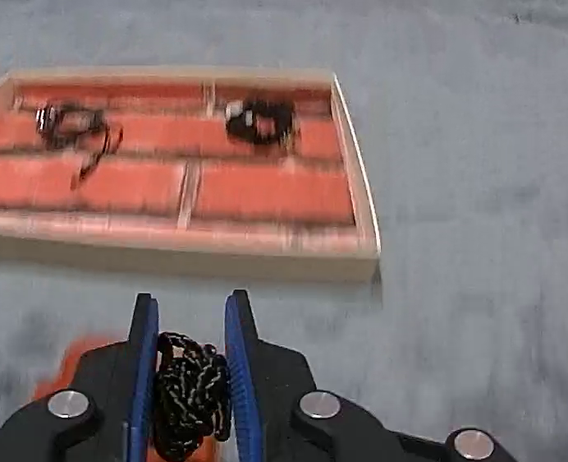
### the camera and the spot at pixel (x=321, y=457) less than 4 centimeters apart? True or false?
False.

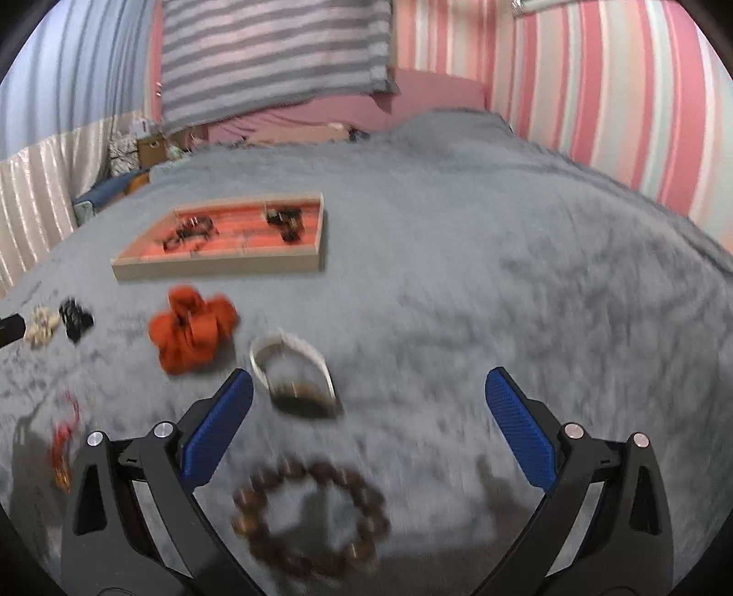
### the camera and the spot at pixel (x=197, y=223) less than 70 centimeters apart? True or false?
True.

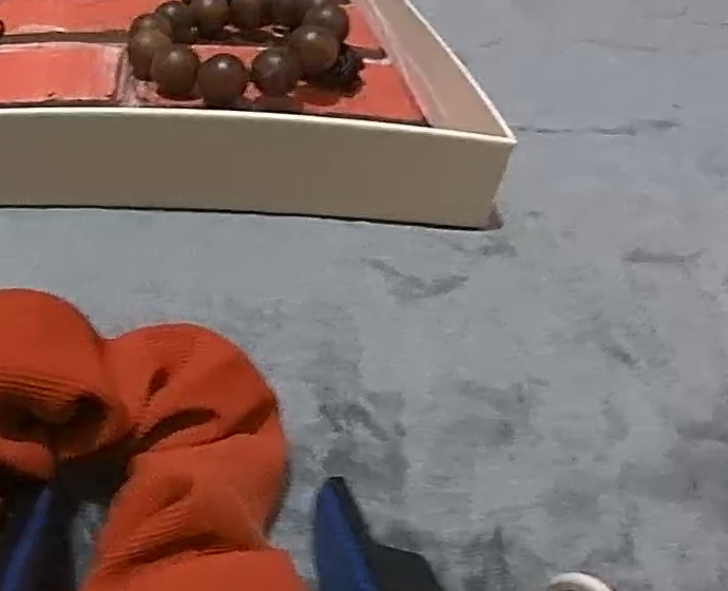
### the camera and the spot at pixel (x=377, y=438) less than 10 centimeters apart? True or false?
False.

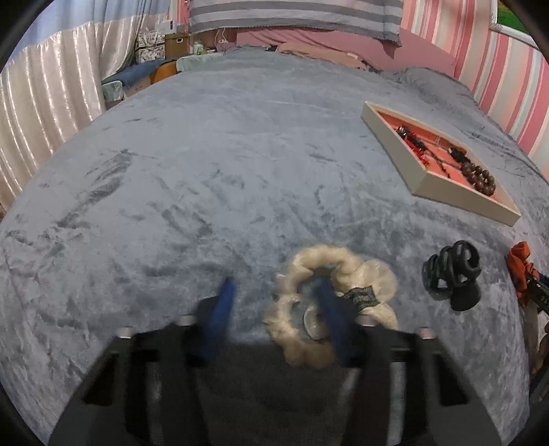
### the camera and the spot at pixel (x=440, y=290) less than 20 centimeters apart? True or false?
True.

